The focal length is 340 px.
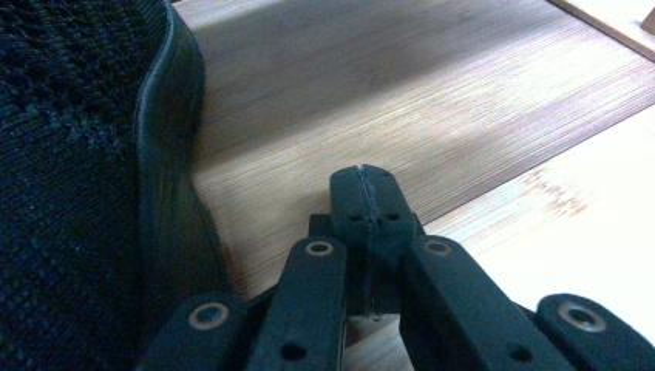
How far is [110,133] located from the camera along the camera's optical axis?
10.0 cm

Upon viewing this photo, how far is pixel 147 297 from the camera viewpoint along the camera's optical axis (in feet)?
0.26

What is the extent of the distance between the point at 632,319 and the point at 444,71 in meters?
0.11

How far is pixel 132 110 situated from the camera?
0.11 metres

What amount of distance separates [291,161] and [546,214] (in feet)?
0.30

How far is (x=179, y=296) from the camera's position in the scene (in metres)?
0.08

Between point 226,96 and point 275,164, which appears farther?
point 226,96

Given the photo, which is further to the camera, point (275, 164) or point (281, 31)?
point (281, 31)

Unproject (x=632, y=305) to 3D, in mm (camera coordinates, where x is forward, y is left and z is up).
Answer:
(98, -89, -35)

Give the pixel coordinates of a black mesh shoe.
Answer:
[70, 155]

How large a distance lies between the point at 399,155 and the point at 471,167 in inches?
1.06

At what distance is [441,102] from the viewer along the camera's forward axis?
14.2 cm

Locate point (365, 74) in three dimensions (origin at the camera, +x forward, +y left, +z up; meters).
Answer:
(0.154, -0.017, 0.051)

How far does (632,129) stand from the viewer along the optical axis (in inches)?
5.04

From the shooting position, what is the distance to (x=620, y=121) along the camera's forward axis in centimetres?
13.1

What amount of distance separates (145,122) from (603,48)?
0.20 m

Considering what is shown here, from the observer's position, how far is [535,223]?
11.2 cm
